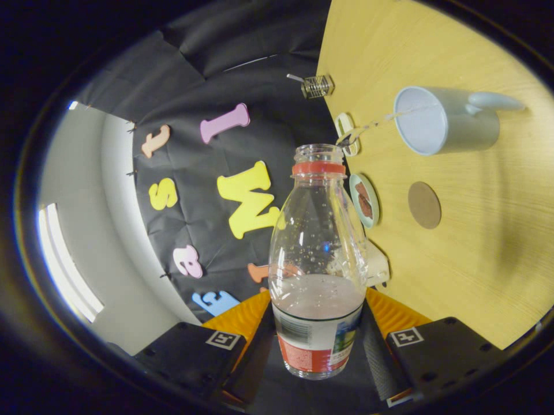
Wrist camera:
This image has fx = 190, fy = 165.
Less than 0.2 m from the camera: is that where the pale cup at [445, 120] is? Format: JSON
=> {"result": true}
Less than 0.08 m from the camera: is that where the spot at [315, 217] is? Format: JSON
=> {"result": false}
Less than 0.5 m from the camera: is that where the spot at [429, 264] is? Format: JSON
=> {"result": true}
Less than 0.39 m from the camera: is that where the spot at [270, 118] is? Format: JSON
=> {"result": false}
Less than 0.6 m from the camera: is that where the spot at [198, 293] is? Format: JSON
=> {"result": false}
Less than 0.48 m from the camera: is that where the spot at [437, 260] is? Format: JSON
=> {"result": true}
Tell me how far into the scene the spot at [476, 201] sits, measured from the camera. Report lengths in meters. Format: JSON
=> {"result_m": 0.133}
